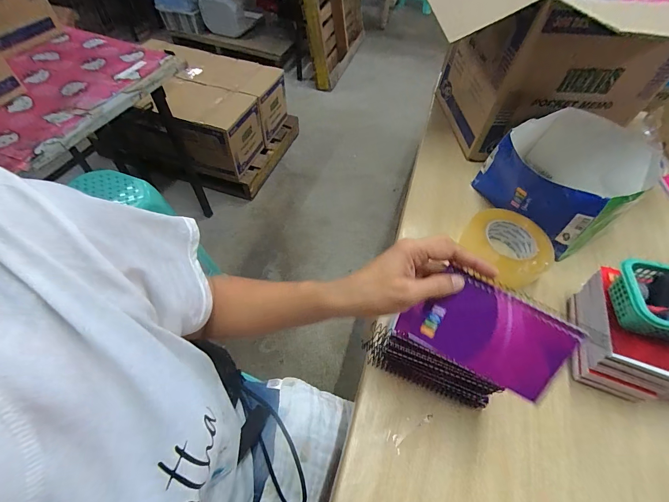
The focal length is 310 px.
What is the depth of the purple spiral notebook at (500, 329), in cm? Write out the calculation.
Endpoints: (405, 311), (549, 384)
Actual span ≈ 14.8 cm
Span in pixels = √((549 - 405)² + (384 - 311)²) = 161 px
Depth = focal length · actual span / span in pixels = 310 · 14.8 / 161 = 28.5 cm
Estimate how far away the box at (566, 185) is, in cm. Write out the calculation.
Endpoints: (654, 144), (555, 259)
Actual span ≈ 27.4 cm
Span in pixels = √((654 - 555)² + (259 - 144)²) = 152 px
Depth = focal length · actual span / span in pixels = 310 · 27.4 / 152 = 55.9 cm
